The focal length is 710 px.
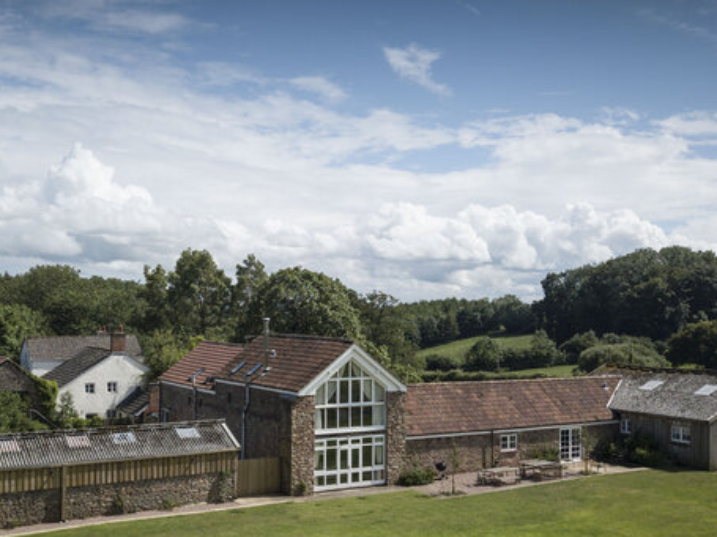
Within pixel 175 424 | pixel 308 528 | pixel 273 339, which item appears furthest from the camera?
pixel 273 339

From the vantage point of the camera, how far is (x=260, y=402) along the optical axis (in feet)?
95.9

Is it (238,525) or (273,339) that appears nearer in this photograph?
(238,525)

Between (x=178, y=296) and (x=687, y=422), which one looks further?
(x=178, y=296)

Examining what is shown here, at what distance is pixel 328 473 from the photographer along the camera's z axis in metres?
27.8

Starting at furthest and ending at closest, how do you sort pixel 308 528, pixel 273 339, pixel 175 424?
pixel 273 339
pixel 175 424
pixel 308 528

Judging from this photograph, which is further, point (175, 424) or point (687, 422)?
point (687, 422)

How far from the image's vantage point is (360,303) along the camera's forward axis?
60387 millimetres

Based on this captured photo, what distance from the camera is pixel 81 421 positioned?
41.2m

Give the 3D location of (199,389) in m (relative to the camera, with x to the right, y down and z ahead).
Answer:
(-7.88, 6.04, 34.33)

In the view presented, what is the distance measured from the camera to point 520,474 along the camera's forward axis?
30789 mm

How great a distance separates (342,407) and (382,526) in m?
6.56

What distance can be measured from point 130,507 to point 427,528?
10259mm

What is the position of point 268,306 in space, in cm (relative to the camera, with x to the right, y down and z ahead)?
(-661, 285, 5146)

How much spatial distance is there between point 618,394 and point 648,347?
141 ft

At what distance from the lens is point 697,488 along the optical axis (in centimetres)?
2852

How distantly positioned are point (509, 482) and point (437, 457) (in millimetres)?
3151

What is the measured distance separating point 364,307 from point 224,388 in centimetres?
2839

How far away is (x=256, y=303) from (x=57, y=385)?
52.9 feet

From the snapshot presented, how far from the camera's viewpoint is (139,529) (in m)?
21.6

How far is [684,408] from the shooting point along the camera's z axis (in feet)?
111

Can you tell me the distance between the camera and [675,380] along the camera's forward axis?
119 feet

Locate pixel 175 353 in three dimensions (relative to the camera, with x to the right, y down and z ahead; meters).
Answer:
(-13.16, 6.19, 49.95)
